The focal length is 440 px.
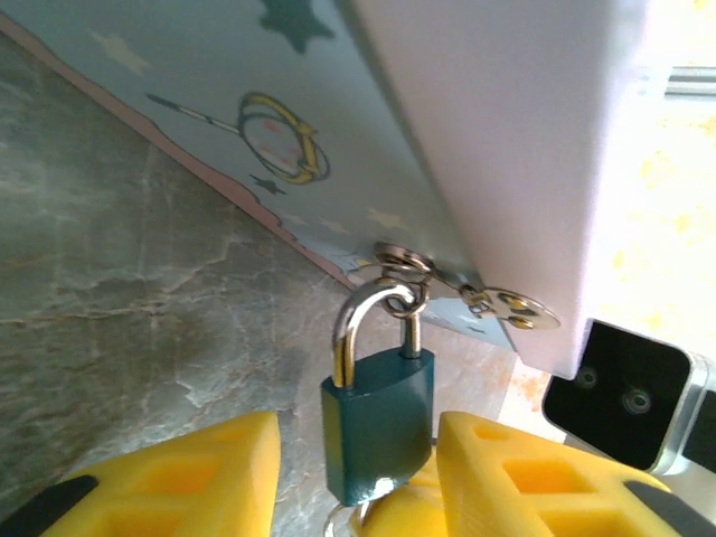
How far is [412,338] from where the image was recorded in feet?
0.292

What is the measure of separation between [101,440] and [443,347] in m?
0.215

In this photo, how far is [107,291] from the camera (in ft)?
0.263

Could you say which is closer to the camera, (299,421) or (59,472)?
(59,472)

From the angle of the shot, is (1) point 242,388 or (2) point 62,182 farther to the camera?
(1) point 242,388

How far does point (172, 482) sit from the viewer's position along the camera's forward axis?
0.073 m

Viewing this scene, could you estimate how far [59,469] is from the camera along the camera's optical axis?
0.081 meters

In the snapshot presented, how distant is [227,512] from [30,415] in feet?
0.134

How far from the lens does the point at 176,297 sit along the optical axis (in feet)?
0.306

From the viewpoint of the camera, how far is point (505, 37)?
3.3cm

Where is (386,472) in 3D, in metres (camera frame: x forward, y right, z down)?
(0.088, 0.007, 0.041)

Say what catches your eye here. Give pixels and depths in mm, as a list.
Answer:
- tin [492,145]: 44 mm
- teal padlock [378,420]: 84 mm

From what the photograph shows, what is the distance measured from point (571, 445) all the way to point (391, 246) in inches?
4.85

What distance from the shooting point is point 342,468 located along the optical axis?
8.2cm

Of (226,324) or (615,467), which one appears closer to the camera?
(615,467)

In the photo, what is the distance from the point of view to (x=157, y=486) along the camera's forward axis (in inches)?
2.78

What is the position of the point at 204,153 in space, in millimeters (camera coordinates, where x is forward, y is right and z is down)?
(77, -26, -20)

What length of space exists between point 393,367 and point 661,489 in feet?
0.151
